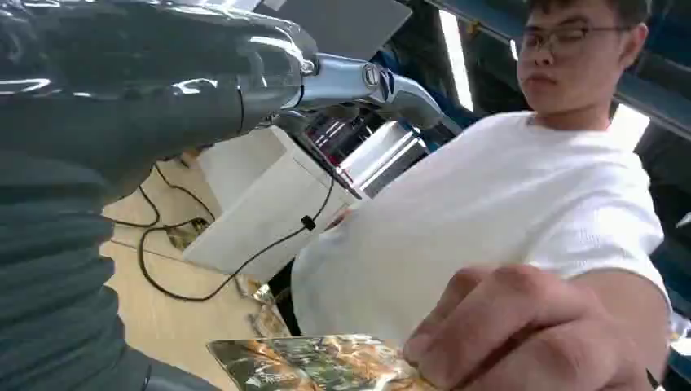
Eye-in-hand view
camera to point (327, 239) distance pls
28.5 in, roughly.

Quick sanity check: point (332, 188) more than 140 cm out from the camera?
no

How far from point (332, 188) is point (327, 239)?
Roughly 5.7 in.

